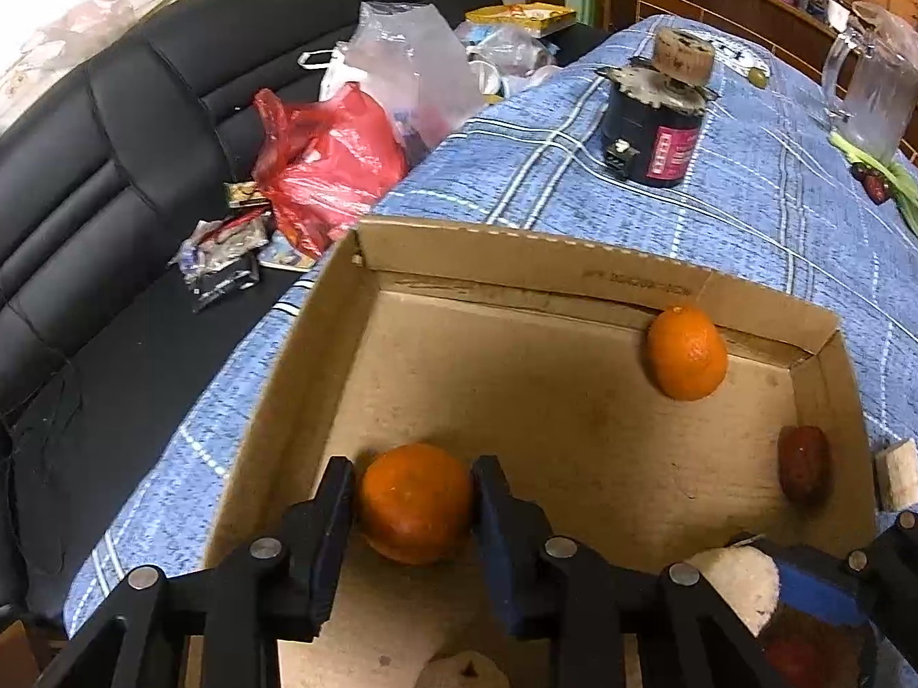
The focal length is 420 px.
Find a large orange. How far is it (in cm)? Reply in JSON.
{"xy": [416, 496], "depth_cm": 10.2}
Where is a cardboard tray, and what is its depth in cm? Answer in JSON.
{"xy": [468, 339], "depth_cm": 15.3}
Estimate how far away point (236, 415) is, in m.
0.15
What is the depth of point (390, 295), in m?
0.17
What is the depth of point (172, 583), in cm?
6.9
